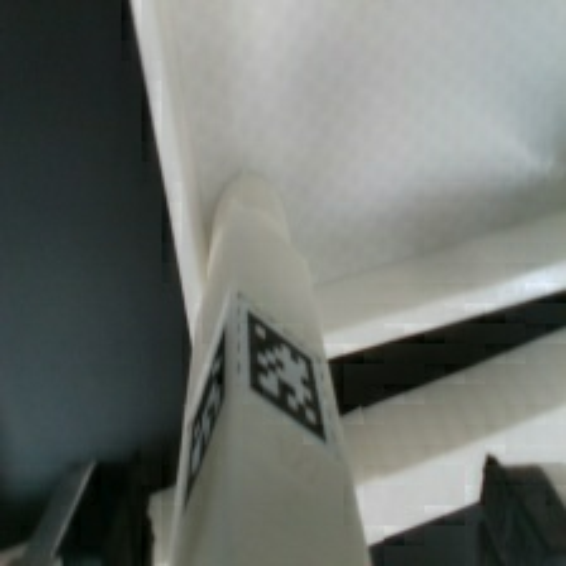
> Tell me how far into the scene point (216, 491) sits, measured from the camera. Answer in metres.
Looks like 0.07 metres.
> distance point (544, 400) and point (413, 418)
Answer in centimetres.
6 centimetres
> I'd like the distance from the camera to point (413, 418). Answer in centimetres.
Somewhere near 19 centimetres.
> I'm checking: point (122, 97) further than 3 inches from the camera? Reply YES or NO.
YES
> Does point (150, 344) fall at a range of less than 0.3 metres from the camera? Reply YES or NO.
YES
